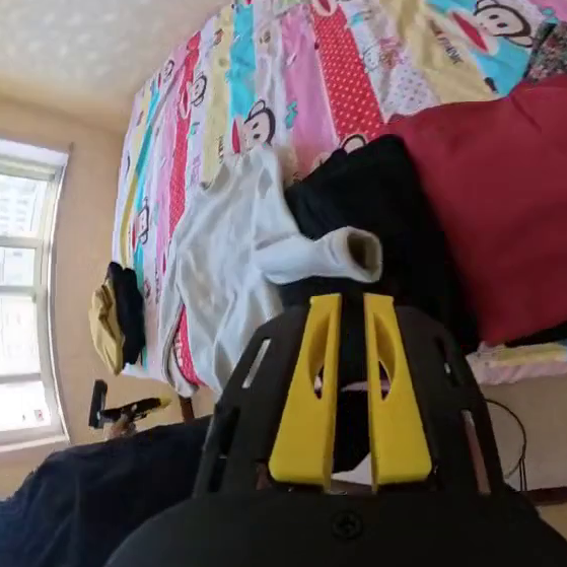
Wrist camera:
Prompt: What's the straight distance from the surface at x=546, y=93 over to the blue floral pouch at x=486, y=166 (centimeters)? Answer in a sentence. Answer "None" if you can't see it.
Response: None

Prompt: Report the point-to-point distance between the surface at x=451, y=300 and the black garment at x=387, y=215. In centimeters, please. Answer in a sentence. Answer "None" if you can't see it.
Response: It comes to 11.3 centimeters.

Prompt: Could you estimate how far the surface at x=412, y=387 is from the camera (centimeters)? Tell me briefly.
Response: About 7.1 centimeters from the camera.

